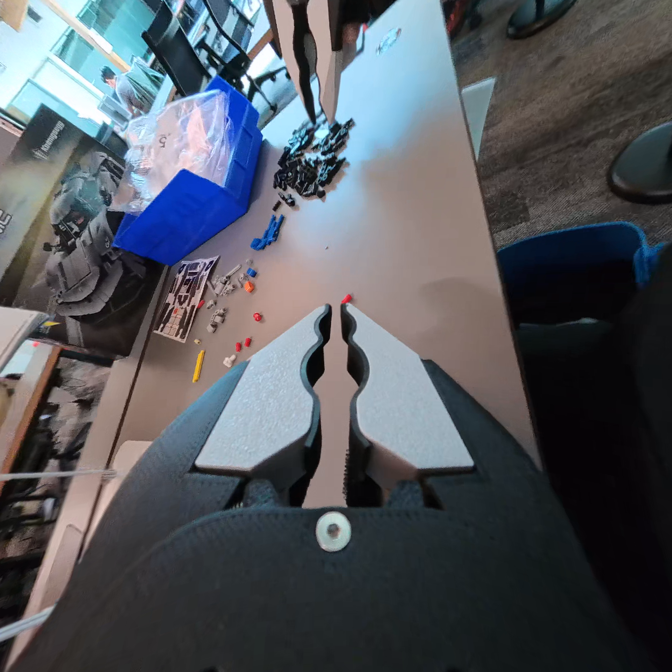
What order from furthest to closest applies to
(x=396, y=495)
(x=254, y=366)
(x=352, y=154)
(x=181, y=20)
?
(x=181, y=20)
(x=352, y=154)
(x=254, y=366)
(x=396, y=495)

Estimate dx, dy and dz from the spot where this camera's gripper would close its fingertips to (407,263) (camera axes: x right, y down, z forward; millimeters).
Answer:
(57, -42, 73)

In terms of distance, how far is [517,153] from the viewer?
103.7cm

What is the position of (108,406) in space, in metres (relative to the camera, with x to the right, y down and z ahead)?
(-0.443, 0.138, 0.549)

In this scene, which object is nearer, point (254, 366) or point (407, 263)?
point (254, 366)

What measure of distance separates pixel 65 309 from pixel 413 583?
0.68 metres

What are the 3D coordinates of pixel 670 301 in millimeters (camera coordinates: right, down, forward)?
(174, -18, 147)

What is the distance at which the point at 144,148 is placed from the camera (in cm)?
49.0

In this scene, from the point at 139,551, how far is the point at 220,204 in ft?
1.54

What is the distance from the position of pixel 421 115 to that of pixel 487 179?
102.0cm

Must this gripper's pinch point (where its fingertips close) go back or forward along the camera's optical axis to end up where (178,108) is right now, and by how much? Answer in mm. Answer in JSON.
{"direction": "forward", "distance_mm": 318}

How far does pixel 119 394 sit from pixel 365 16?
661 millimetres

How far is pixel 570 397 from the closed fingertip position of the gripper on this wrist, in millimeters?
184

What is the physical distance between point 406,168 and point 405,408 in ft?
0.85

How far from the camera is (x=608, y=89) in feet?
2.99

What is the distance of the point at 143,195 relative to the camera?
19.67 inches

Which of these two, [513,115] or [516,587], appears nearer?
[516,587]

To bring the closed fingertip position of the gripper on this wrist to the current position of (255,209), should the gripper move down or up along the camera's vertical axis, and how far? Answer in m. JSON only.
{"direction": "up", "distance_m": 0.180}

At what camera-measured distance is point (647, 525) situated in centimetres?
12.0

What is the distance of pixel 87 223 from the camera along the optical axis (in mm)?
529

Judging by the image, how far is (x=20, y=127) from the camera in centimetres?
63.1

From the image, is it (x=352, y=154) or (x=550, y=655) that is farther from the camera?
(x=352, y=154)

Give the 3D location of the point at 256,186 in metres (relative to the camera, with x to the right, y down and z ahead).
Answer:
(-0.131, -0.246, 0.463)

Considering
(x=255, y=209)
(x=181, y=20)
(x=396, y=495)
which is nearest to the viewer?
(x=396, y=495)

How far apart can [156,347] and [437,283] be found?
1.617ft

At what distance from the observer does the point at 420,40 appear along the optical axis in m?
0.32

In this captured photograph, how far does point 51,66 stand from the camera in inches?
170.19
